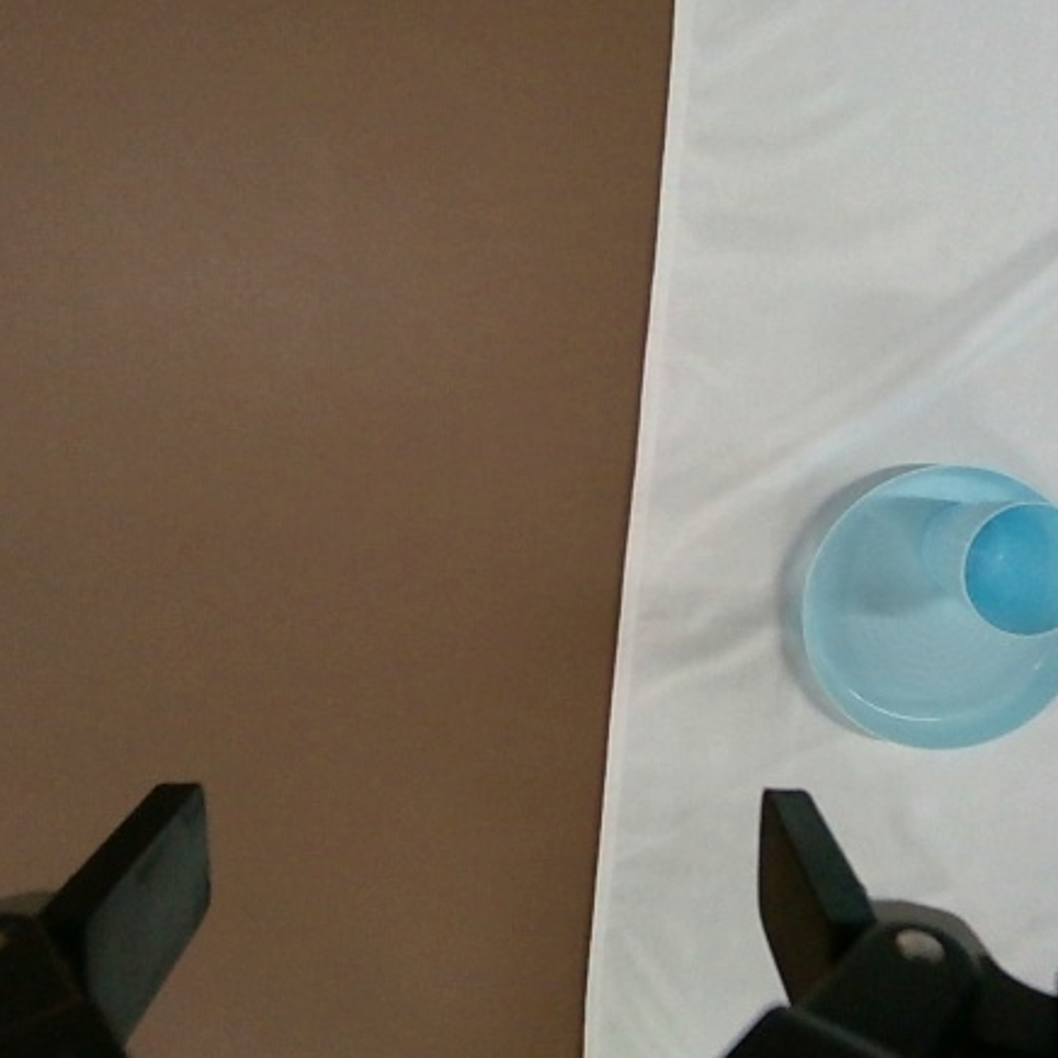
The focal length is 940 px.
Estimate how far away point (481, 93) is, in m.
0.574
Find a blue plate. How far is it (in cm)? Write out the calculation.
Pixel: (913, 668)
Edges: (882, 484), (995, 737)
Span in the image = sqrt((995 - 882)^2 + (737 - 484)^2) = 277 px
True span ≈ 18.3 cm
Distance from the camera = focal length * true span / span in the image = 940 * 18.3 / 277 = 62.1 cm
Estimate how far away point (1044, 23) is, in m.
0.566
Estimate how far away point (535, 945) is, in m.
0.639
